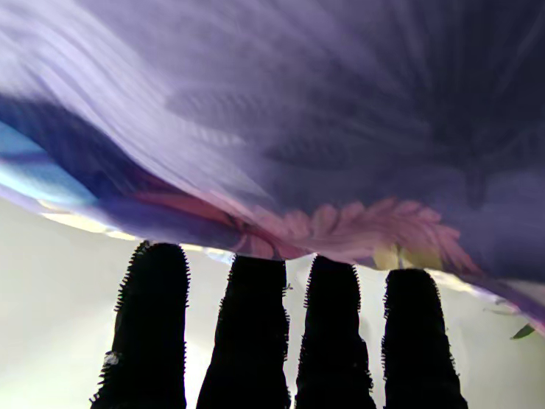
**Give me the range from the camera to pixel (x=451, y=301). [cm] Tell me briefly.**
The camera sees pixel (x=451, y=301) at a depth of 88.9 cm.

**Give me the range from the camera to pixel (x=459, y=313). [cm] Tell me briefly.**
The camera sees pixel (x=459, y=313) at a depth of 88.4 cm.

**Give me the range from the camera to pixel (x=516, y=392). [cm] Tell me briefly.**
The camera sees pixel (x=516, y=392) at a depth of 83.5 cm.

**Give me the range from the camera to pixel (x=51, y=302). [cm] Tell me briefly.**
The camera sees pixel (x=51, y=302) at a depth of 62.7 cm.

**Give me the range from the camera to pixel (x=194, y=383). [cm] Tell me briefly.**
The camera sees pixel (x=194, y=383) at a depth of 68.7 cm.

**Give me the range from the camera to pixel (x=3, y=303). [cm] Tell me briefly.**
The camera sees pixel (x=3, y=303) at a depth of 61.5 cm.

